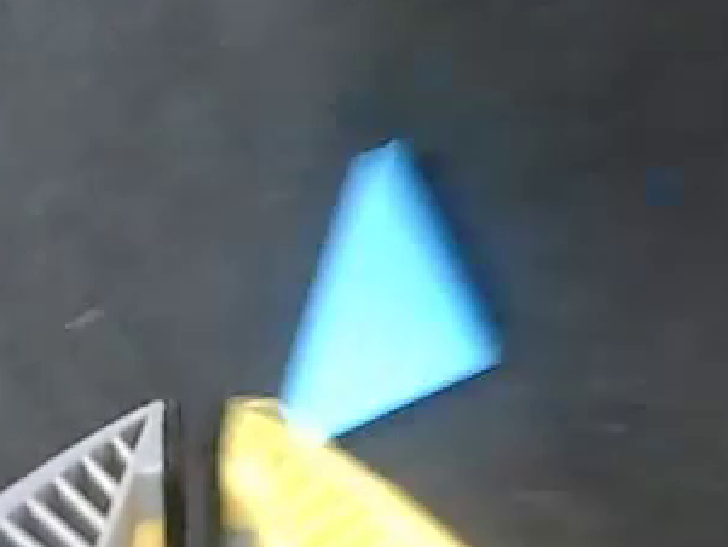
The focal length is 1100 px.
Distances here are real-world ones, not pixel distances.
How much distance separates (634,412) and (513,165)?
0.121 ft

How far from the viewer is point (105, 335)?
17.1 cm

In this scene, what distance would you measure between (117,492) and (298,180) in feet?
0.210

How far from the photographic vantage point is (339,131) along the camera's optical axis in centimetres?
15.8

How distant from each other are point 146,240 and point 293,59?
0.036m

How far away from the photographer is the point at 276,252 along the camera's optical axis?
0.163 meters

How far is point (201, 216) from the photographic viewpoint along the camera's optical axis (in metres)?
0.165

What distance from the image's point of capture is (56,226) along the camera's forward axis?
6.74 inches

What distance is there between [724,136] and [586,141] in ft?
0.055

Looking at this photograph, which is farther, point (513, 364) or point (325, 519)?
point (513, 364)

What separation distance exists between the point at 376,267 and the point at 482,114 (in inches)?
1.00

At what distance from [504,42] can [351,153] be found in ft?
0.084

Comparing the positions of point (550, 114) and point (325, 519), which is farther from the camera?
point (550, 114)

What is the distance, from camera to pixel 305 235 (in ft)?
0.530

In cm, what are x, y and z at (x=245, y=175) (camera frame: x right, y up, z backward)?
(-1.8, 1.5, -16.3)

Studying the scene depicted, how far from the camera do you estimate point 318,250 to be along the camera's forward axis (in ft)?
0.529

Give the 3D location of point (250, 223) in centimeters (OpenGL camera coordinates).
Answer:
(-1.7, 0.7, -16.3)

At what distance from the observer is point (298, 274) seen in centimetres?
16.2

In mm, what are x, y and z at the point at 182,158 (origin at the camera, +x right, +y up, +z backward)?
(-27, 17, -165)

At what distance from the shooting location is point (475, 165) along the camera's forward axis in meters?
0.155
